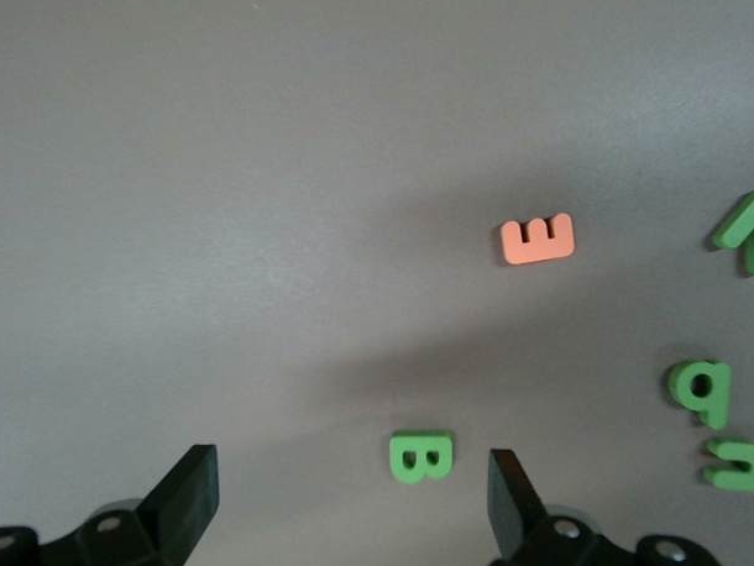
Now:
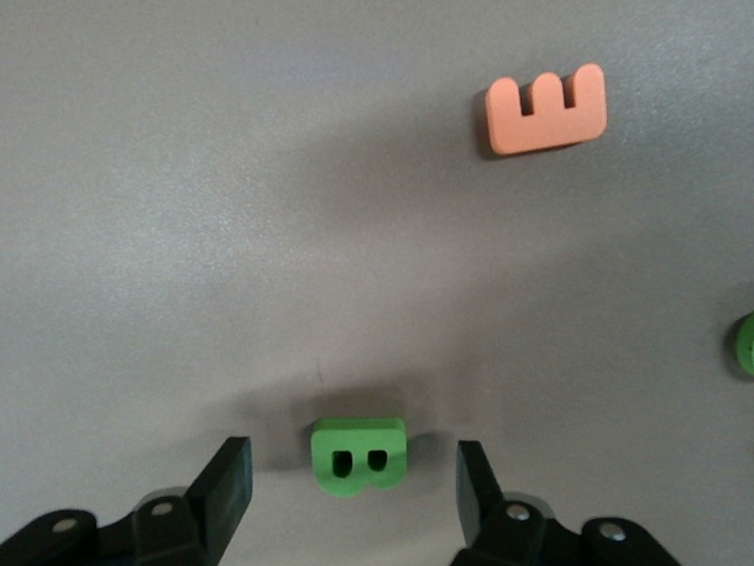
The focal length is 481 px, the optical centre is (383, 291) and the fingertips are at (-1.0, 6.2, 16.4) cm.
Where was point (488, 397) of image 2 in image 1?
[507, 417]
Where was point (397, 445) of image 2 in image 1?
[446, 448]
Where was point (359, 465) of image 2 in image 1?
[420, 461]
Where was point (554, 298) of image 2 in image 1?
[547, 352]
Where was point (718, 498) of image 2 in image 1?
[666, 491]
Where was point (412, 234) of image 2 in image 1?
[456, 310]
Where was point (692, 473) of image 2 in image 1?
[647, 473]
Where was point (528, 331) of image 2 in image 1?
[531, 374]
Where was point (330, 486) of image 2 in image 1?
[401, 475]
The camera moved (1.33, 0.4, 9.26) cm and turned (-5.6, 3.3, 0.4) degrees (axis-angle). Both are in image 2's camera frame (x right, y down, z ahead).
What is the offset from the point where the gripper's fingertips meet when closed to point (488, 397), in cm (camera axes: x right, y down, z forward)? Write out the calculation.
Match in image 1: (507, 417)
Lens distortion: small
With the camera's turn undone = (507, 417) rotated by (5.6, -3.3, -0.4) degrees = (476, 366)
Disparity in y = 366 - 397 = -31 px
Pixels from centre = 366 - 291 = 75 px
Depth = (focal length * move down - pixels from centre * move ahead) / disparity = (481 * 0.4 - 75 * 9.26) / (-31) = (192.4 - 694.5) / (-31) = -502.1 / (-31) = 16.2 cm
Right of the camera = (x - centre x) * depth / focal length = (488 - 383) * 16.2 / 481 = 3.5 cm
Down from the camera = (y - centre y) * depth / focal length = (397 - 291) * 16.2 / 481 = 3.6 cm
From the fingertips = (right, down, depth) - fingertips = (3.5, 3.6, 16.2) - (-1.0, 6.2, 16.4) = (4.5, -2.6, -0.2) cm
Would closing now pinch that exact spot? no
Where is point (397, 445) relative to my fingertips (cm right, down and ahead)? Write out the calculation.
Match in image 1: (446, 448)
Lens distortion: small
With the camera's turn undone = (446, 448) rotated by (5.6, -3.3, -0.4) degrees = (418, 396)
Disparity in y = 396 - 445 = -49 px
Pixels from centre = 396 - 291 = 105 px
Depth = (focal length * move down - pixels from centre * move ahead) / disparity = (481 * 0.4 - 105 * 9.26) / (-49) = (192.4 - 972.3) / (-49) = -779.9 / (-49) = 15.9 cm
Right of the camera = (x - centre x) * depth / focal length = (397 - 383) * 15.9 / 481 = 0.5 cm
Down from the camera = (y - centre y) * depth / focal length = (445 - 291) * 15.9 / 481 = 5.1 cm
From the fingertips = (right, down, depth) - fingertips = (0.5, 5.1, 15.9) - (-1.0, 6.2, 16.4) = (1.5, -1.1, -0.5) cm
Would closing now pinch that exact spot? maybe
